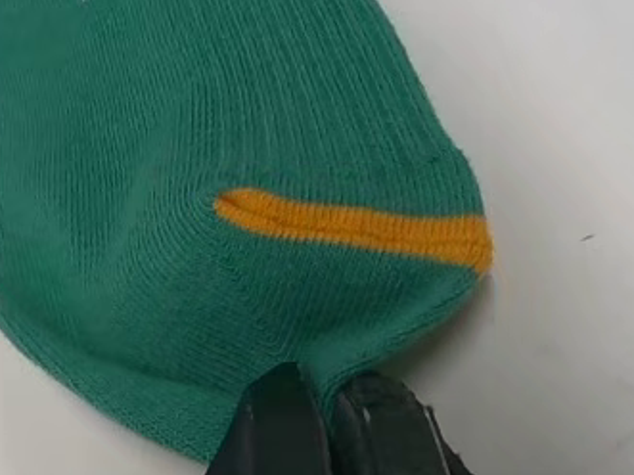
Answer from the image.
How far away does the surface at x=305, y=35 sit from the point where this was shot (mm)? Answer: 121 millimetres
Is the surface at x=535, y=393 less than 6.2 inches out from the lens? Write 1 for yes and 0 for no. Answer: 1
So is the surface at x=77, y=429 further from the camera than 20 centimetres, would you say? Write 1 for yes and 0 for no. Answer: 0
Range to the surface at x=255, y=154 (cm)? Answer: 10.9 centimetres
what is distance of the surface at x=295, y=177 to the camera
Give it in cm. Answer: 10.4 centimetres
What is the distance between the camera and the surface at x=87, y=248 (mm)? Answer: 121 millimetres
